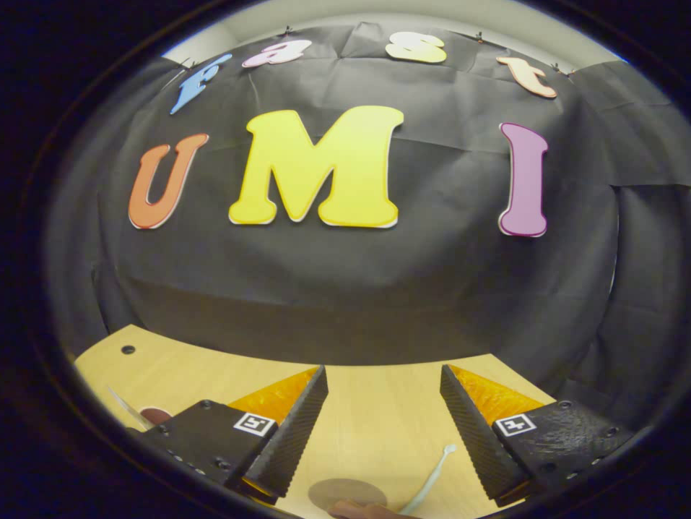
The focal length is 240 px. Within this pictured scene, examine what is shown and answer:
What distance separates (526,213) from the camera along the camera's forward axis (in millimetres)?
372

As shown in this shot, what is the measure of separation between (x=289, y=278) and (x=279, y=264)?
0.039 m

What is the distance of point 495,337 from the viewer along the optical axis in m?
0.455

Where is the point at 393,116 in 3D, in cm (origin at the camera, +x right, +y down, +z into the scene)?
(8.9, -36.1, 41.6)

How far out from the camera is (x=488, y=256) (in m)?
0.410

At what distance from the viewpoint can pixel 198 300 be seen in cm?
48.1

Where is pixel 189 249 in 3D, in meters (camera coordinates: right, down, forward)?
(-0.389, -0.031, 0.475)

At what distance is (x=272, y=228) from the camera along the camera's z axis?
0.461 metres

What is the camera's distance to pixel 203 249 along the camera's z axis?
473 mm

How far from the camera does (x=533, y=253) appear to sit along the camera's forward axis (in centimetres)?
39.4

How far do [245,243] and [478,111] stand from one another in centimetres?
64.6

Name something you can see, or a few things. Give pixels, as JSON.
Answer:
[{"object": "toothbrush", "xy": [432, 480]}]

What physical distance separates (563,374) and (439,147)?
2.780 ft

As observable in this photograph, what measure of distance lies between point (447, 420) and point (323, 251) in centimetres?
43.0

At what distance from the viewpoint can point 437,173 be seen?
1.343 feet

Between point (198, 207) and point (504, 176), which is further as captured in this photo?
point (198, 207)
